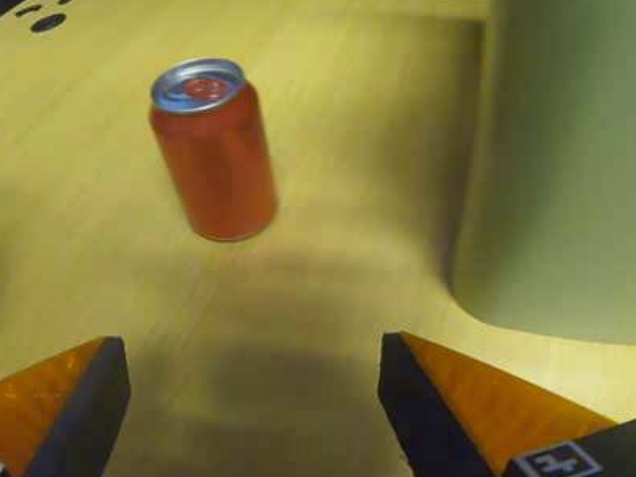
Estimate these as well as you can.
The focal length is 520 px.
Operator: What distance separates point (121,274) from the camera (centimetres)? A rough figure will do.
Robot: ~31 centimetres
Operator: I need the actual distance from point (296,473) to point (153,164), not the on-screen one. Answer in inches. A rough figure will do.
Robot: ~11 inches
